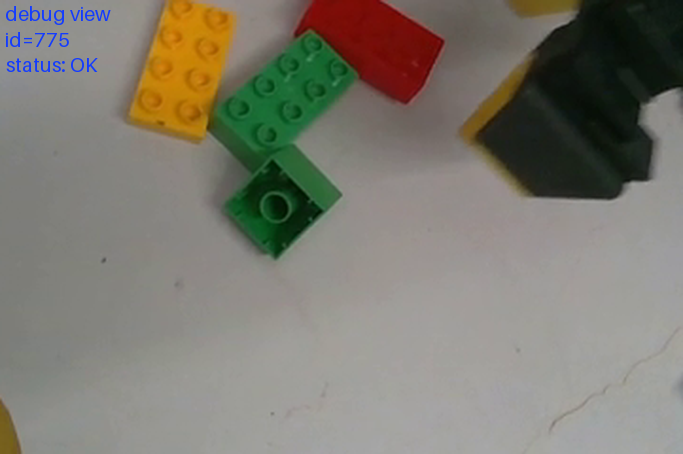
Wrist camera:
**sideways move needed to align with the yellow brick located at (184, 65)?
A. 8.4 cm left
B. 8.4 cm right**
A

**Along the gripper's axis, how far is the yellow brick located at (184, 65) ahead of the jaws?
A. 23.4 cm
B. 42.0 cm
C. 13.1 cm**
A

